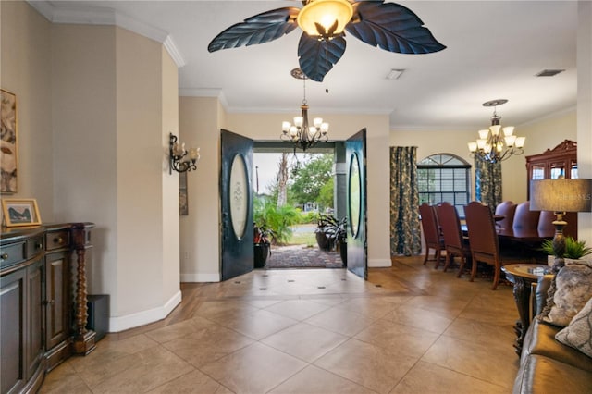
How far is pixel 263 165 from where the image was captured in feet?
32.0

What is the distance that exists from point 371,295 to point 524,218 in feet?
11.2

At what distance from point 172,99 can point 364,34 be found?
2.38 m

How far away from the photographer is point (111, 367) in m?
2.15

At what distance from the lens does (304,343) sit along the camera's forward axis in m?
2.48

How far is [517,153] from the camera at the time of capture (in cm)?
651

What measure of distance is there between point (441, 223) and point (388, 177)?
119 centimetres

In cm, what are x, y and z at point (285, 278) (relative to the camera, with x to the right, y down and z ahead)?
(-17, 129, 460)

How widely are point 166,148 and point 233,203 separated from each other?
1792mm

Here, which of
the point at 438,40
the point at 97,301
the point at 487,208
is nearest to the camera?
the point at 97,301

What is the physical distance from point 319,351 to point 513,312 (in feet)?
7.62

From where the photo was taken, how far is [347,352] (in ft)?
7.63

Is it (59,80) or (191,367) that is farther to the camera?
(59,80)

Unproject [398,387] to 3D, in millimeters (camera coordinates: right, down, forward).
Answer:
(661, 1236, 1896)

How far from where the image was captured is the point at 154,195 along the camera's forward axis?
9.57ft

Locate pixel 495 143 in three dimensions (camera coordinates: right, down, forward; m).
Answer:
(3.41, -0.91, 5.00)

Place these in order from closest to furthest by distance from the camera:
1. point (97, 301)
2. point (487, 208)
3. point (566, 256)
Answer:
point (566, 256)
point (97, 301)
point (487, 208)

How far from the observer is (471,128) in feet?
21.9

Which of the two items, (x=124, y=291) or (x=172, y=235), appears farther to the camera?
(x=172, y=235)

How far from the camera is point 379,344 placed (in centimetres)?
246

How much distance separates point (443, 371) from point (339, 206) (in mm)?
5583

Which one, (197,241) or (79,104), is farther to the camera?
(197,241)

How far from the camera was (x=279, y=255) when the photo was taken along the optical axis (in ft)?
21.7
